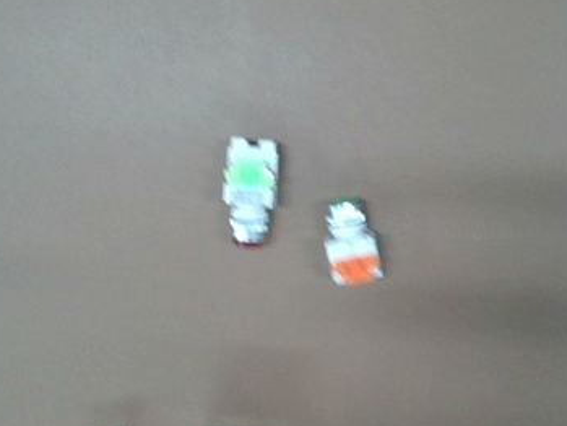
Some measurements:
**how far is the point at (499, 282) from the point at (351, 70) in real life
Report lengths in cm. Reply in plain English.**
The distance separating the point at (351, 70) and the point at (499, 282) is roughly 20.5 cm.

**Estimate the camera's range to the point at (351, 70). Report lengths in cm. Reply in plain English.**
The estimated depth of the point at (351, 70) from the camera is 49.1 cm.

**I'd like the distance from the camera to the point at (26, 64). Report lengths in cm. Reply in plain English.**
The range from the camera to the point at (26, 64) is 52.4 cm.

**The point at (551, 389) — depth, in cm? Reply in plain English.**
The point at (551, 389) is at a depth of 50.3 cm.

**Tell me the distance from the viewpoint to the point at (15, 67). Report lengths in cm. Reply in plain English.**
The picture puts the point at (15, 67) at a depth of 52.5 cm.

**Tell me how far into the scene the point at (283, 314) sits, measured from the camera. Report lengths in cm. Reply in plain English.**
The camera sees the point at (283, 314) at a depth of 52.5 cm.

